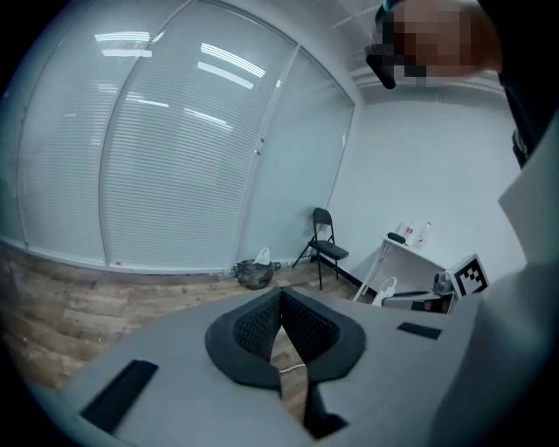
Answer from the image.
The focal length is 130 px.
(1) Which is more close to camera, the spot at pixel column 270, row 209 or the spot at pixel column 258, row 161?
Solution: spot at pixel column 258, row 161
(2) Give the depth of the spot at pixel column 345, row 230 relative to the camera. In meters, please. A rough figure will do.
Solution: 1.7
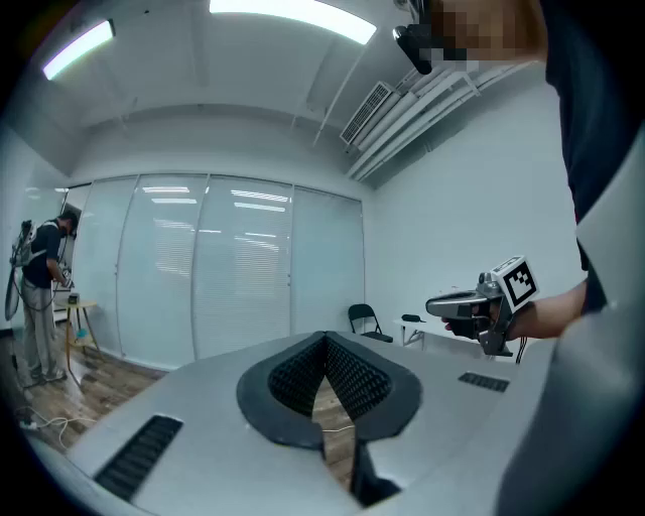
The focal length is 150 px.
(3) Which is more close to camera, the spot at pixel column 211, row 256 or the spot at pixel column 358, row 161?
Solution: spot at pixel column 211, row 256
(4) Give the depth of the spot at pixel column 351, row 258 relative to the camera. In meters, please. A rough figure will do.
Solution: 2.2
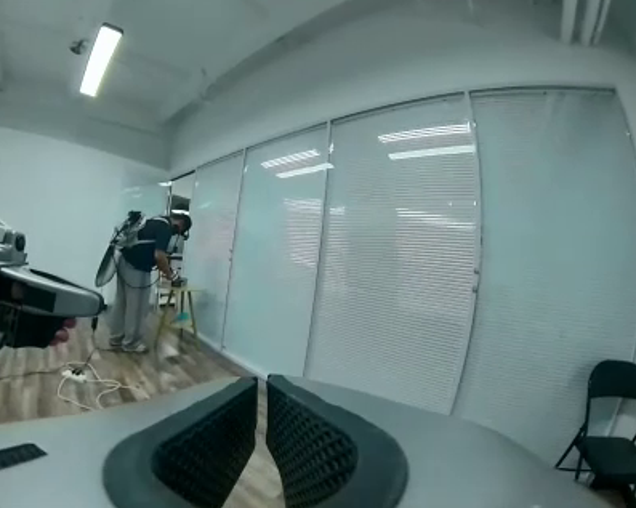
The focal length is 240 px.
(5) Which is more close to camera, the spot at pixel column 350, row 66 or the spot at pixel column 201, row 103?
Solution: spot at pixel column 350, row 66
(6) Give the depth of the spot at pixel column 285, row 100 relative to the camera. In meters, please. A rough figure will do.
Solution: 2.4
